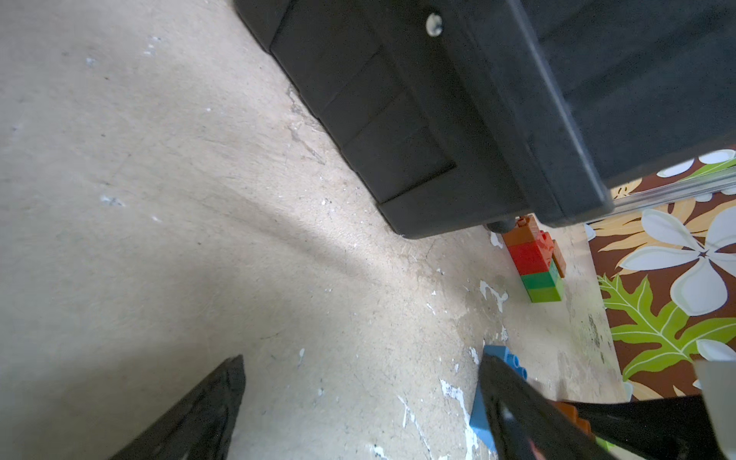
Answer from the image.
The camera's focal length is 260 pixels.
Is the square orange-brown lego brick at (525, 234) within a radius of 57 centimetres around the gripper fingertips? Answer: Yes.
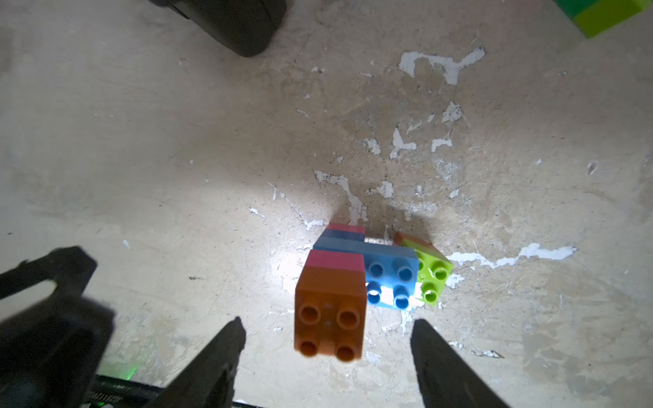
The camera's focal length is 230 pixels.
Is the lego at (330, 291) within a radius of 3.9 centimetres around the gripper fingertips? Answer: Yes.
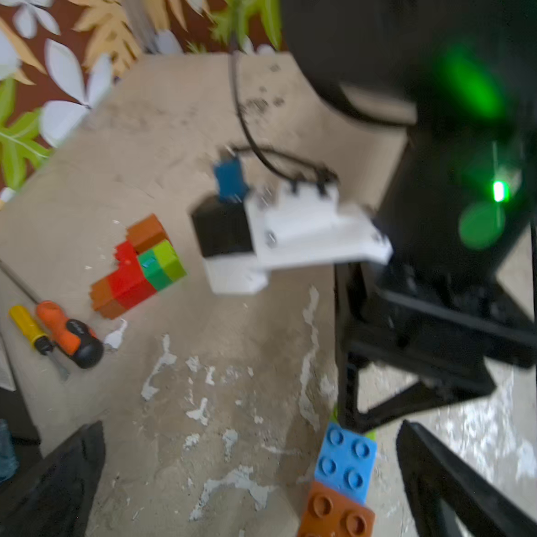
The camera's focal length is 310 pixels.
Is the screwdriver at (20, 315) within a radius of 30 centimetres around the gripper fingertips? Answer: No.
